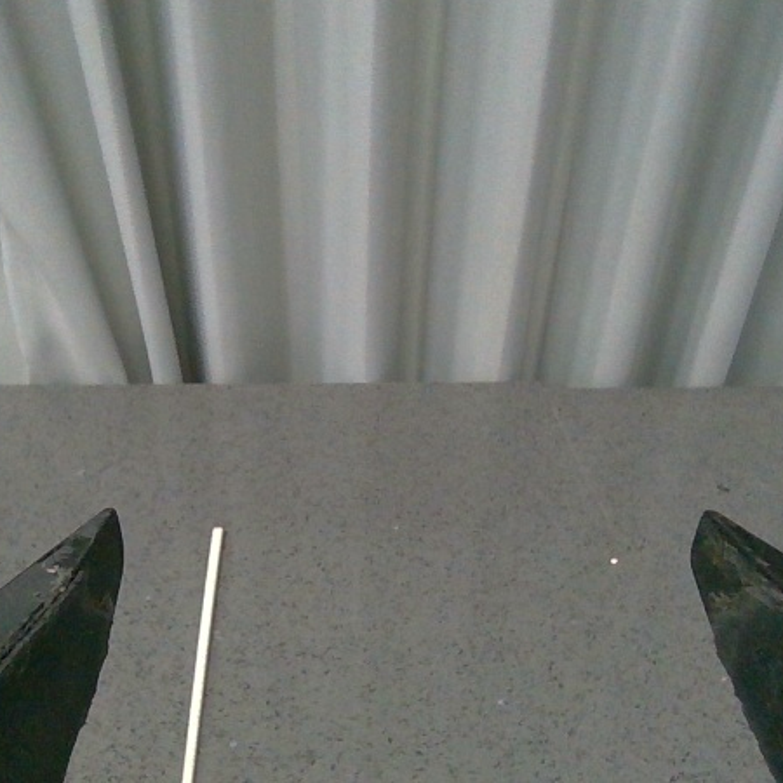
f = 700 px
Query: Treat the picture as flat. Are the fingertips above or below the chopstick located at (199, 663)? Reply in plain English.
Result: The fingertips appear above the chopstick located at (199, 663) in the picture.
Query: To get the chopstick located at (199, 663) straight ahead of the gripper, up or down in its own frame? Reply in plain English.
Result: To aim directly at the chopstick located at (199, 663), the end effector must shift, in its own frame, down.
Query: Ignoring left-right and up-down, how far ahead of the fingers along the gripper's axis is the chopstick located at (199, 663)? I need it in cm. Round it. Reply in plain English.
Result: Along the gripper's pointing direction, the chopstick located at (199, 663) lies ahead of the fingertips by 19 cm.
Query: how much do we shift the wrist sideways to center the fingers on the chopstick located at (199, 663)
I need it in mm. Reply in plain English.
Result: The off-center distance of the chopstick located at (199, 663) from the gripper centerline is 90 mm left.
